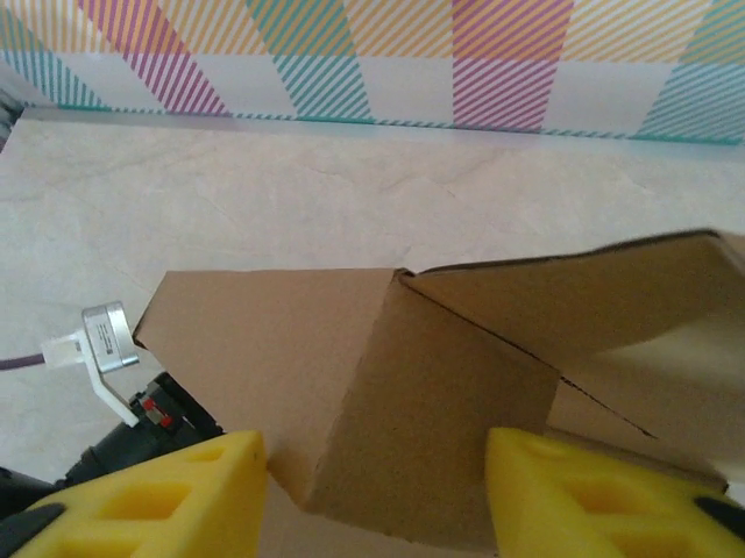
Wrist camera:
approach-axis distance from the gripper tips to the small silver connector at x=105, y=337	17 centimetres
lateral gap from the fingertips to the small silver connector at x=105, y=337	Left: 16 centimetres
